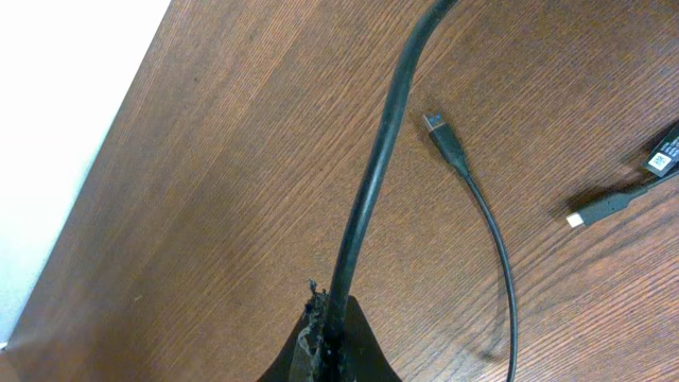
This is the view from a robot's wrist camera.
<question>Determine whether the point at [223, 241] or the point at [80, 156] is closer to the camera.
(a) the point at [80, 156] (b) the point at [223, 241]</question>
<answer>(b)</answer>
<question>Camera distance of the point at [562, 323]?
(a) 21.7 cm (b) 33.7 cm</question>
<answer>(a)</answer>
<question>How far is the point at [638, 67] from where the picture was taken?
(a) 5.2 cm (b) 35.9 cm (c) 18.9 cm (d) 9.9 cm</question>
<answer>(c)</answer>
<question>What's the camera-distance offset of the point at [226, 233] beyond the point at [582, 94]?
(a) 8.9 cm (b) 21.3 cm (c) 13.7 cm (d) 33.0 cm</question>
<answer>(c)</answer>
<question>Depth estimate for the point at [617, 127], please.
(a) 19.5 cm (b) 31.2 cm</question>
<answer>(a)</answer>
